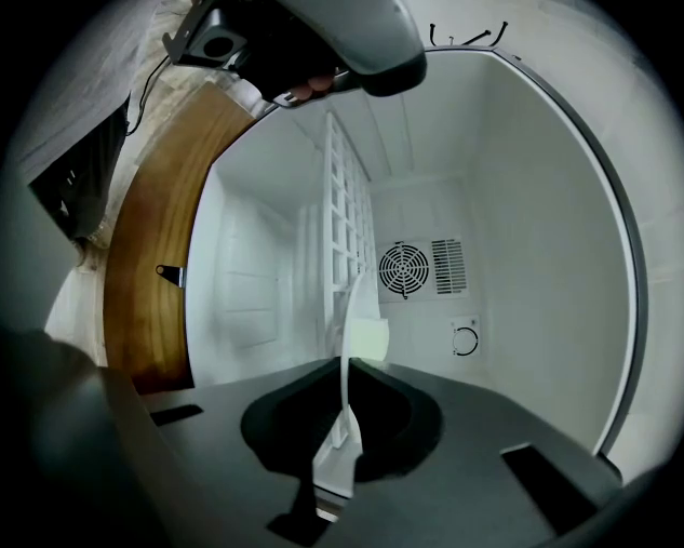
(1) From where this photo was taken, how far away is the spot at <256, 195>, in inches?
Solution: 11.8 inches.
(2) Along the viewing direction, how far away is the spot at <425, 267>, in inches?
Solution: 10.0 inches.
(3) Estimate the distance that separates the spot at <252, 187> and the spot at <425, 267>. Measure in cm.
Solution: 35.7 centimetres.
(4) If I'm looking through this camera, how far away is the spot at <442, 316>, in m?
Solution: 0.234 metres.
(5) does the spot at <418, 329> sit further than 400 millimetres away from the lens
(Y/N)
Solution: N.
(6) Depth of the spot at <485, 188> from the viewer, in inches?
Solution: 7.1 inches.
